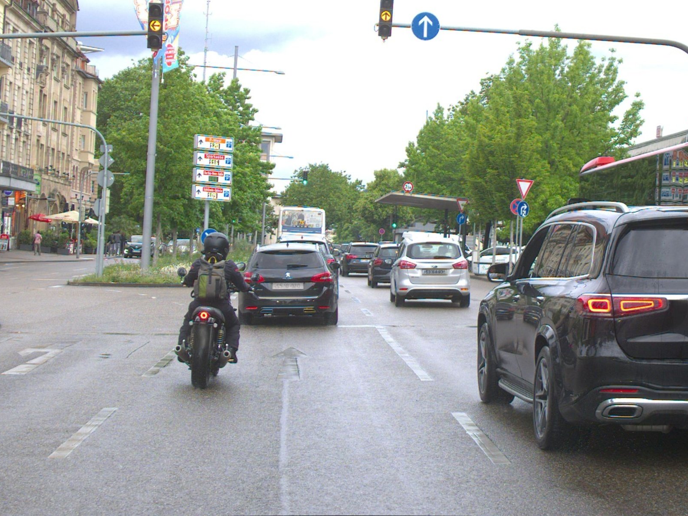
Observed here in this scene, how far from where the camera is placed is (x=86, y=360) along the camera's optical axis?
58.7ft

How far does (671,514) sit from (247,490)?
8.33 feet

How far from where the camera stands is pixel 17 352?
752 inches

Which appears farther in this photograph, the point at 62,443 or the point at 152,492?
the point at 62,443

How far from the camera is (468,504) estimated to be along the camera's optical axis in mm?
8617

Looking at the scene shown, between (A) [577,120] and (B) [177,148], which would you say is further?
(A) [577,120]

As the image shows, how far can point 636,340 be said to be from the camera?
371 inches

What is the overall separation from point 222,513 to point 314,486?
107cm

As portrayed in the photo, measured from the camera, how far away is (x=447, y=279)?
32551mm

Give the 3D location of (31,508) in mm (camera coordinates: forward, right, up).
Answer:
(8278, -1759, -1399)

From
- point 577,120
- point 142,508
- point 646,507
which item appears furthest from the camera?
point 577,120

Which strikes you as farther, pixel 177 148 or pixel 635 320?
pixel 177 148

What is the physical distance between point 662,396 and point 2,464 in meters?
4.36

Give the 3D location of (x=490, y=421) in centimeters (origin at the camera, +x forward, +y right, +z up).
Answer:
(1261, 125, -139)

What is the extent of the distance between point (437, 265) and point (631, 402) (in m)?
23.2

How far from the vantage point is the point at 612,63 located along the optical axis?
256ft

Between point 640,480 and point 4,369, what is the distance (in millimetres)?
8900

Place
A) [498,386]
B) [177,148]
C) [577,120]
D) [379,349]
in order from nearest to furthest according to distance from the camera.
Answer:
[498,386] → [379,349] → [177,148] → [577,120]

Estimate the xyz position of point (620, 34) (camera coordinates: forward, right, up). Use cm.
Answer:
(2998, 562, 452)

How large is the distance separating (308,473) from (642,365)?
2.25m

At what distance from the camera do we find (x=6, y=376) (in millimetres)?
15680

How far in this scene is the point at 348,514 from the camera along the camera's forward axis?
824cm

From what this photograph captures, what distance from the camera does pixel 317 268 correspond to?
25.4 metres
